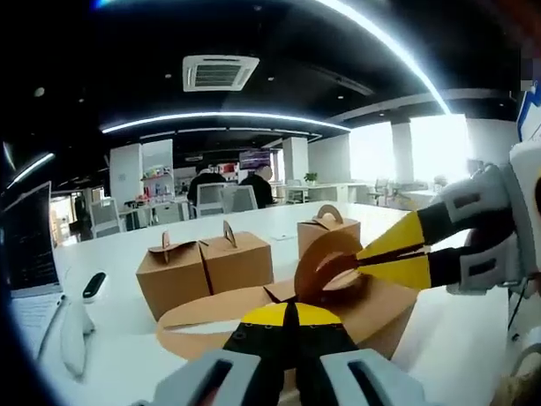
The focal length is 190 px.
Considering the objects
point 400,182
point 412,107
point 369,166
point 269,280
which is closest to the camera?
point 269,280

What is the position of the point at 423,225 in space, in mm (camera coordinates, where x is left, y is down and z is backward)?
(-92, 11, -84)

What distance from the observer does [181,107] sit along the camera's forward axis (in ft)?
9.970

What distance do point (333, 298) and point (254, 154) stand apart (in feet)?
11.155

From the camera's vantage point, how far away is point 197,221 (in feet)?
3.076

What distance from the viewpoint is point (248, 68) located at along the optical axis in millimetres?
1976

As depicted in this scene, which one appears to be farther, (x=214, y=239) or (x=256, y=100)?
(x=256, y=100)

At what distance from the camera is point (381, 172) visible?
412.2 cm

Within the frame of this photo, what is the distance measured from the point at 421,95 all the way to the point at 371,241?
3917mm

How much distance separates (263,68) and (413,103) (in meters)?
3.253

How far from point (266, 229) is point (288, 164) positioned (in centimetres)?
527.1

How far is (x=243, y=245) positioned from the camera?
26.8 centimetres

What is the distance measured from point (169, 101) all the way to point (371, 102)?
13.345 feet

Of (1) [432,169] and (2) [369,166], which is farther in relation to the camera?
(2) [369,166]

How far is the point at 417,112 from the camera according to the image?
292.7 cm

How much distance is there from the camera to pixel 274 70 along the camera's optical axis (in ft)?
7.734

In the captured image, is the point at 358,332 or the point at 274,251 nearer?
the point at 358,332

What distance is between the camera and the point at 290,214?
0.916 m

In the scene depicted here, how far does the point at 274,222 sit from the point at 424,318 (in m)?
0.658

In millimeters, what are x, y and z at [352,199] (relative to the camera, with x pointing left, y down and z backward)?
(-1966, -120, -4186)

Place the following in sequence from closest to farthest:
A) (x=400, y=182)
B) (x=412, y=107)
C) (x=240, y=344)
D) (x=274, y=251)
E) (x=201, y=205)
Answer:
1. (x=240, y=344)
2. (x=274, y=251)
3. (x=201, y=205)
4. (x=412, y=107)
5. (x=400, y=182)

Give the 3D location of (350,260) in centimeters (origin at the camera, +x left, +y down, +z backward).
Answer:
(-5.8, 4.2, -12.2)

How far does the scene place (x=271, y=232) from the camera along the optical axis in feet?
2.081
